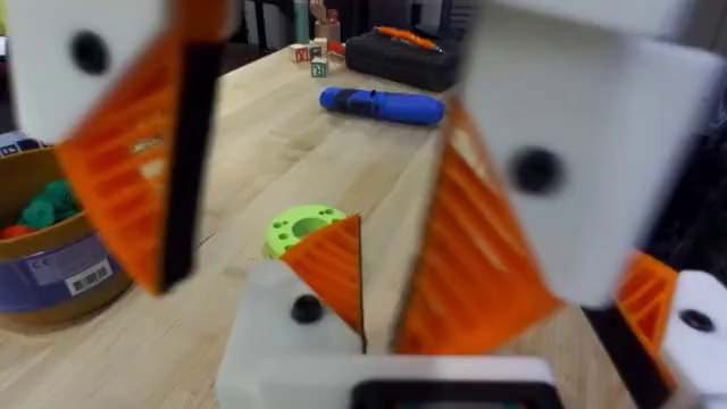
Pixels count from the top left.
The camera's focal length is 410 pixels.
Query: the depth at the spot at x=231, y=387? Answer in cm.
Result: Close to 10.7cm.
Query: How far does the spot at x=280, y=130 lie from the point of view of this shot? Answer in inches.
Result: Roughly 25.4in from the viewpoint.
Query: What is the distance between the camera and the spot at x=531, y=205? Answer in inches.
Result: The depth is 4.1in.
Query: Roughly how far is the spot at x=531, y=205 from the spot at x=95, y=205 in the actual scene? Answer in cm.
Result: 13.4cm or so.
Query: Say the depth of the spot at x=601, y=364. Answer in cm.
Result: It's about 32.4cm away.
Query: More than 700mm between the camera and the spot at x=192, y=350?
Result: No.
